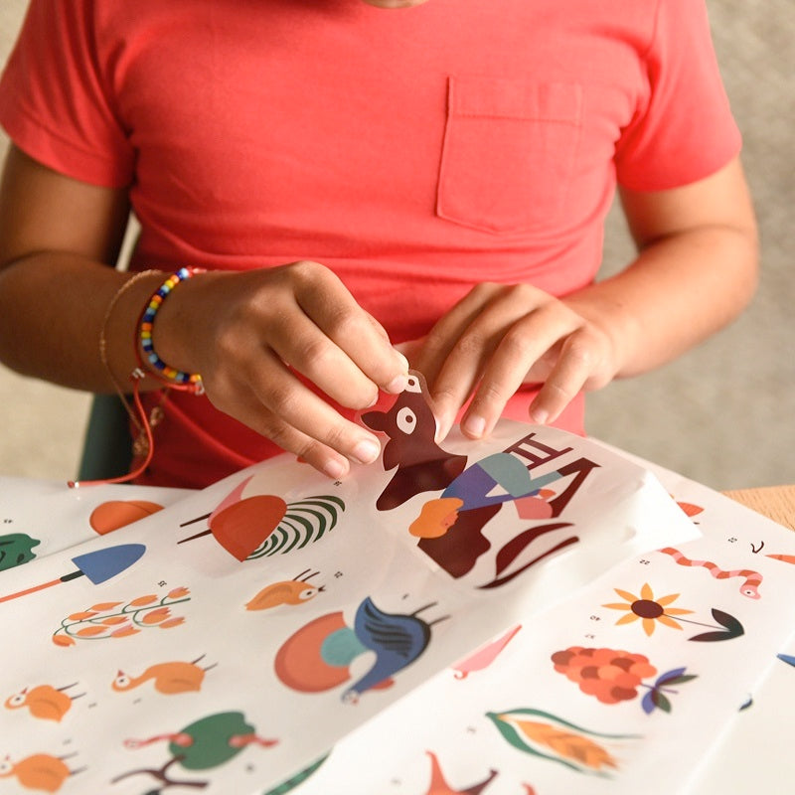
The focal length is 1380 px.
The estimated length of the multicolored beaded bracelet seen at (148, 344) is 5 centimetres.
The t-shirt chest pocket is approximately 9 centimetres in width.
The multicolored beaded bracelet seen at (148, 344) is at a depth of 72 centimetres.
